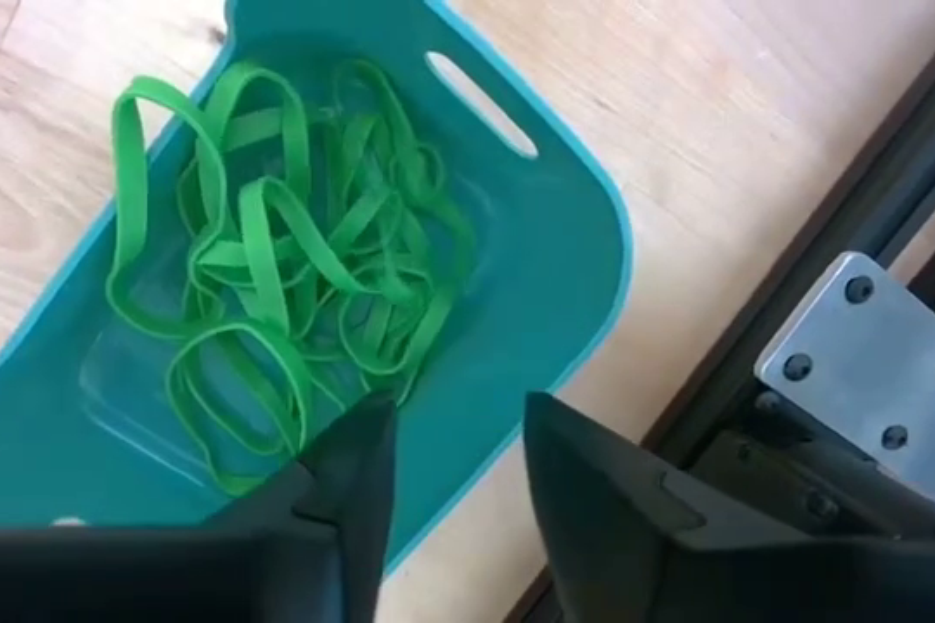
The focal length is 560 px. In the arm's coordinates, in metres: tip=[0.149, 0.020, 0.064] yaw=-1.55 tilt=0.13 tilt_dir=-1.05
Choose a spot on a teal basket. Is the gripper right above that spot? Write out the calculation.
Teal basket: pixel (54, 442)
Spot straight below the gripper: (424, 321)
Offset right in the image ≈ -0.104 m
Offset up in the image ≈ -0.029 m
Image right, in the arm's axes = (cos(yaw), sin(yaw)) = (cos(-1.55), sin(-1.55)) = (0.021, -1.000)
Image up, in the arm's axes = (-sin(yaw), cos(yaw)) = (1.000, 0.021)
Move = offset right × image right + offset up × image up = -0.104 × (0.021, -1.000) + (-0.029) × (1.000, 0.021) = (-0.031, 0.103) m
Goal = tip + move = (0.149, 0.020) + (-0.031, 0.103) = (0.118, 0.123) m
Distance to move = √((-0.031)² + 0.103²) = 0.108 m
Lined up (within 0.02 m)? 0.108 ≥ 0.02, so no
